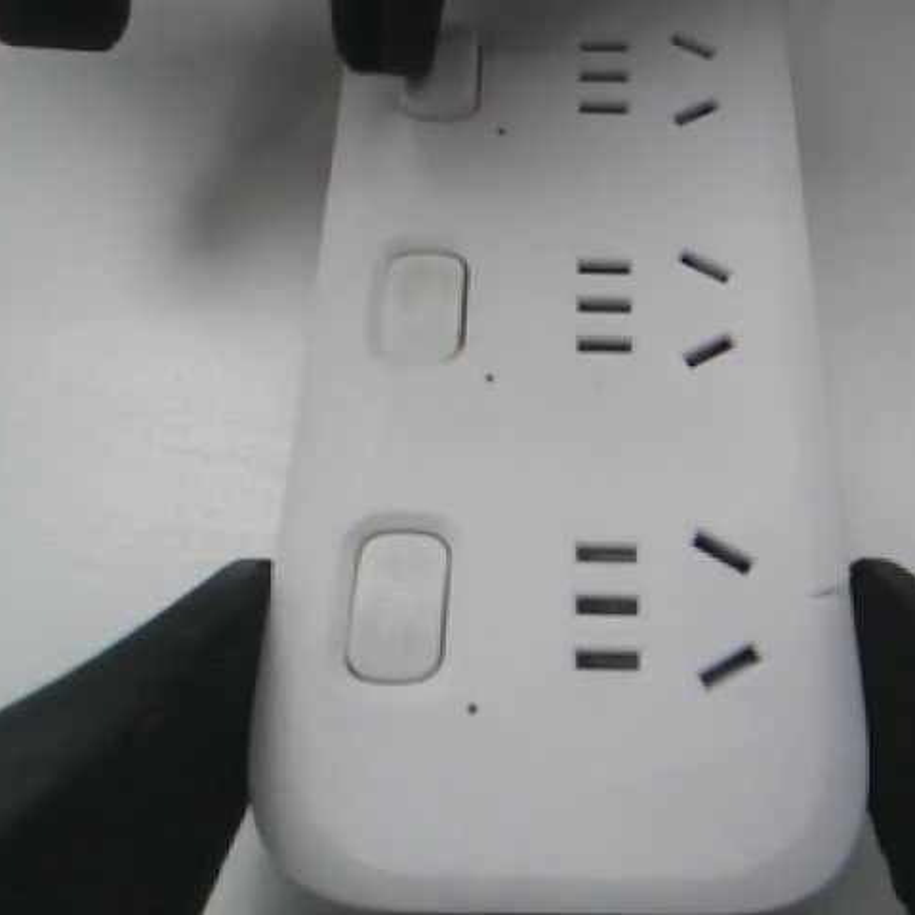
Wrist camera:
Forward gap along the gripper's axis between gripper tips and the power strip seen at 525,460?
0.3 inches

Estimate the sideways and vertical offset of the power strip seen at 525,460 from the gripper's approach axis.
Left 0.2 inches and up 1.0 inches

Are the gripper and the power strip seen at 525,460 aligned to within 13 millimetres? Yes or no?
No

